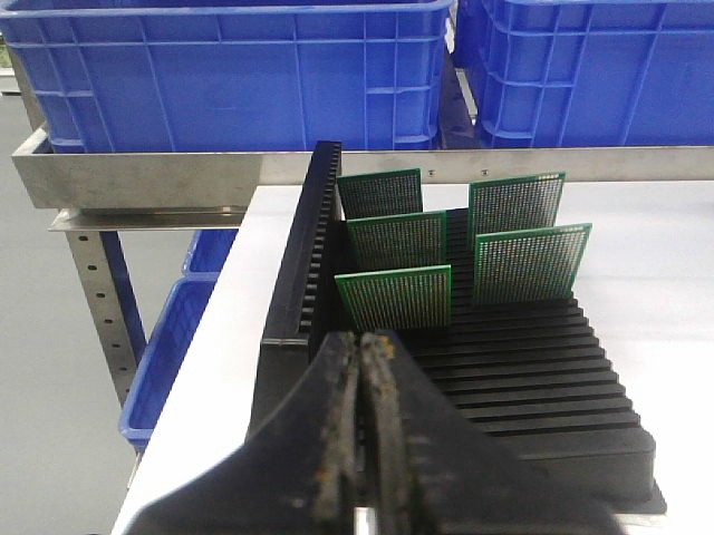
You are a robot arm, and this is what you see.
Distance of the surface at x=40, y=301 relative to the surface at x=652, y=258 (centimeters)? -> About 169.8 centimeters.
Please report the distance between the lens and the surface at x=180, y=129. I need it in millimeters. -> Close to 570 millimeters.
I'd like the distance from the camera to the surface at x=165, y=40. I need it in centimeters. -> 51.0 centimeters, roughly.
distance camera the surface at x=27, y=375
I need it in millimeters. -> Maybe 1392 millimeters.
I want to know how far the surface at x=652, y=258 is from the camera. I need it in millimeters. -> It's roughly 454 millimeters from the lens.
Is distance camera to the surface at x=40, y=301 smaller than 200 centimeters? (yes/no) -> Yes
